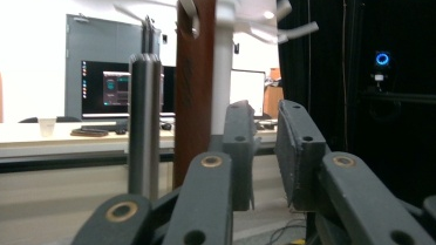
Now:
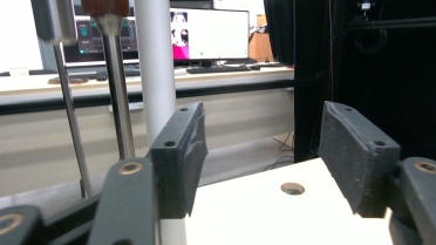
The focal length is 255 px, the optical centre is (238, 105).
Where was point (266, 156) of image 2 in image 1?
[276, 218]
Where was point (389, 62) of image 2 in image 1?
[405, 133]
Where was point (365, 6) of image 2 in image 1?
[378, 77]
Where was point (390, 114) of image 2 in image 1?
[409, 187]
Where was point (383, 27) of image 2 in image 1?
[397, 99]
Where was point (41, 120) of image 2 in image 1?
[58, 171]
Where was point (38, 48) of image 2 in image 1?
[63, 91]
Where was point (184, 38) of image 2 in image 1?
hidden
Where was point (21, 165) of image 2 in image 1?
[30, 217]
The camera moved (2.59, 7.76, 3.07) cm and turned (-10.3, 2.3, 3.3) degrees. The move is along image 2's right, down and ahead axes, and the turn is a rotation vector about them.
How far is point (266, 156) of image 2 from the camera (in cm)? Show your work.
Match in image 1: (276, 218)
Lens distortion: small
Corrected for the turn = (276, 218) rotated by (10.3, -2.3, -3.3) degrees = (268, 164)
Disparity in y = 164 - 156 = 8 px, too small to triangulate
Depth by eye ≈ 198.4 cm
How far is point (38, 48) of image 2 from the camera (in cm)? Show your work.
Match in image 1: (63, 91)
Lens distortion: small
Corrected for the turn = (63, 91) rotated by (10.3, -2.3, -3.3) degrees = (41, 54)
Disparity in y = 54 - 48 = 6 px, too small to triangulate
Depth by eye ≈ 328.6 cm
